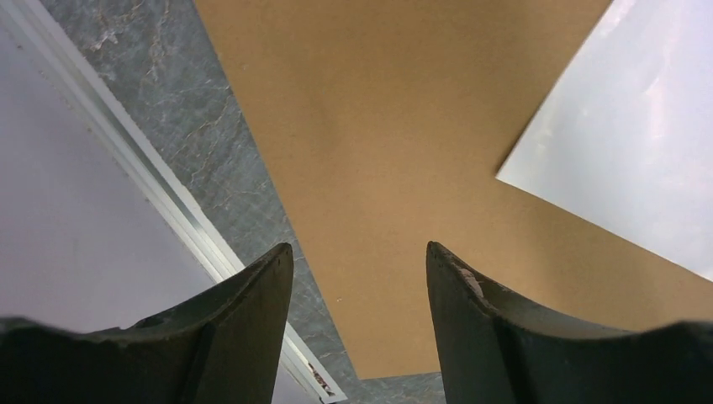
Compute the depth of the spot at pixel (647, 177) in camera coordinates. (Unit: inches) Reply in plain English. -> The distance between the lens and the spot at pixel (647, 177) is 9.1in.
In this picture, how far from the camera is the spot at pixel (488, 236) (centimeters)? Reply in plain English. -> The spot at pixel (488, 236) has a depth from the camera of 26.6cm.
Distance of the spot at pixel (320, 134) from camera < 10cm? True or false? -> false
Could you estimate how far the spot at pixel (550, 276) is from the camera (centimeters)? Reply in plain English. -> The camera sees the spot at pixel (550, 276) at a depth of 27.3cm.
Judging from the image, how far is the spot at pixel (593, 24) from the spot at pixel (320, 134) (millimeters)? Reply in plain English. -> The straight-line distance between the spot at pixel (593, 24) and the spot at pixel (320, 134) is 170mm.
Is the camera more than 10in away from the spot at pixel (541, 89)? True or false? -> false
